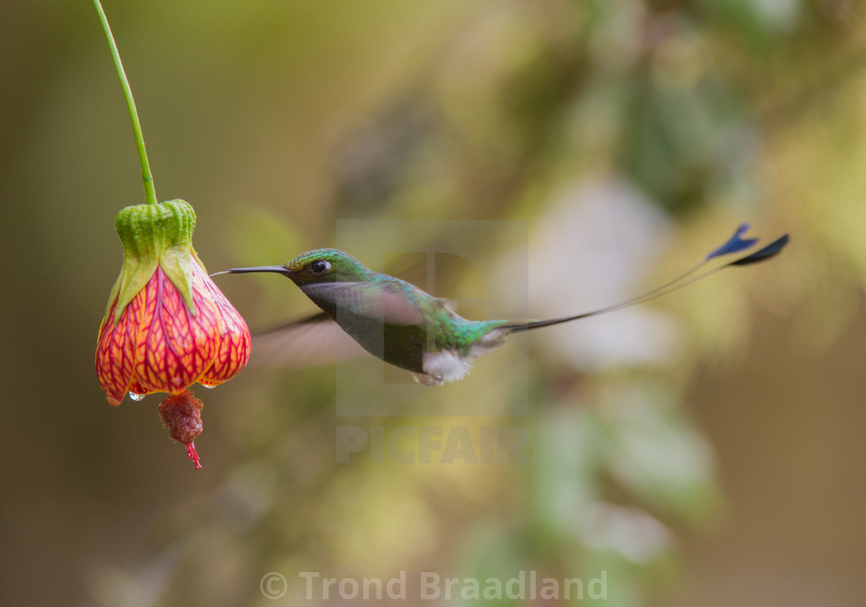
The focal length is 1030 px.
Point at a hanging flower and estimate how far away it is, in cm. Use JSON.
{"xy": [166, 312], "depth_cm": 17.9}
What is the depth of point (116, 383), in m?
0.17
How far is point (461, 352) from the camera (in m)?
0.22
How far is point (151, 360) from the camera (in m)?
0.17
